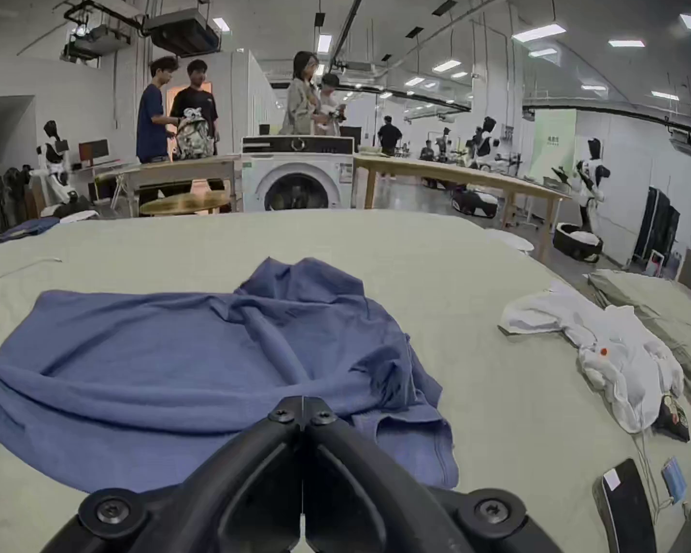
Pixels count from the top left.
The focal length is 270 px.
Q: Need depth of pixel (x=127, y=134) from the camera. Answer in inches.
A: 156.3 inches.
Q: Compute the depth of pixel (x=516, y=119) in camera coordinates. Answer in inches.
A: 197.0 inches.
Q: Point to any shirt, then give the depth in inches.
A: (x=149, y=358), 10.4 inches
